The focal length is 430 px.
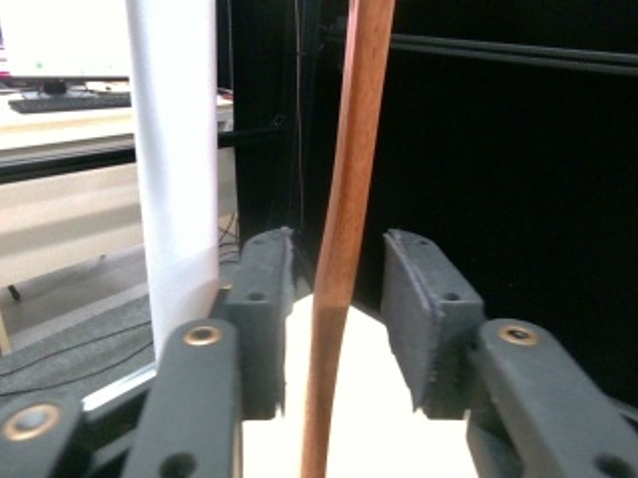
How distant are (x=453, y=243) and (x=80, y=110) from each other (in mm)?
1228

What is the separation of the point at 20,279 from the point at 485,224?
1.412 m

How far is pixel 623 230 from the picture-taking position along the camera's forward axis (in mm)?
1043

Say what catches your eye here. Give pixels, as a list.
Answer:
- spatula handle (341, 239)

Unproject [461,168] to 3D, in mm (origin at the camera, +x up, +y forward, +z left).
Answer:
(197, 1229, -396)

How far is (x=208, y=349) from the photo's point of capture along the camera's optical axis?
6.6 centimetres

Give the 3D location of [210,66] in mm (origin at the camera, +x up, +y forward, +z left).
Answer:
(38, 95, 24)

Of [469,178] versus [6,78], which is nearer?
[469,178]

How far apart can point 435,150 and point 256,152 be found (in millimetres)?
549

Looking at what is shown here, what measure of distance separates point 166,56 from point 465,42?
118.8 cm

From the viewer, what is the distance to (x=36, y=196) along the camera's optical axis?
1.270m

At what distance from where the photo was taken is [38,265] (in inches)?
52.52

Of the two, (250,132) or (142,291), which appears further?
(142,291)

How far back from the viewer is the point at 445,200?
1.287m

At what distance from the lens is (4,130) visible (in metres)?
1.115

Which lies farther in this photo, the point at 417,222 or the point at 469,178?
the point at 417,222

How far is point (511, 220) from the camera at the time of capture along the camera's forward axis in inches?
46.98

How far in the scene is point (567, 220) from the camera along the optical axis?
1.108 meters
